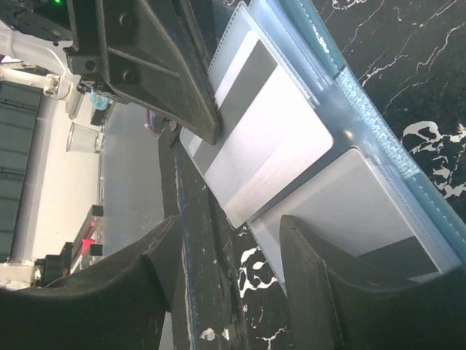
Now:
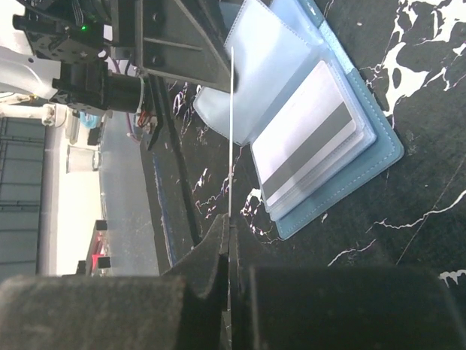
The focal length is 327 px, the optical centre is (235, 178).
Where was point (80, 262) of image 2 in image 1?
[67, 243]
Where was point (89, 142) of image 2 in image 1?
[93, 122]
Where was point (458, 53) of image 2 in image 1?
out of view
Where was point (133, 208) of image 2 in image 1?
[141, 202]
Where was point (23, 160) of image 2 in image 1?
[13, 126]
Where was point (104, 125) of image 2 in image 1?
[112, 107]
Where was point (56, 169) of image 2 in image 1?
[46, 140]
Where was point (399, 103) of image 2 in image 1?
out of view
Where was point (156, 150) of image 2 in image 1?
[180, 150]
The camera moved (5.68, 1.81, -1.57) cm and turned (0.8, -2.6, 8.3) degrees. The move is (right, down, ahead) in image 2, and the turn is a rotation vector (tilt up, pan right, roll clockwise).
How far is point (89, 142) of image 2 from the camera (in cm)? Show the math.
Match in image 1: (93, 122)
Lens distortion: small
Without the rotation = (93, 122) rotated by (-0.8, 2.6, -8.3) degrees = (104, 147)
Parallax in x = 104 - 89 = 15 px
Pixels from centre = 104 - 235 = -131 px
Depth = (focal length × move right - pixels from centre × move ahead) / parallax = (327 × 5.68 - (-131) × (-1.57)) / 15 = (1857.36 - 205.67) / 15 = 1651.69 / 15 = 110.1 cm
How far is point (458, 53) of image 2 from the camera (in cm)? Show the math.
Match in image 1: out of view, so can't triangulate
Depth by eye ≈ 13.5 cm
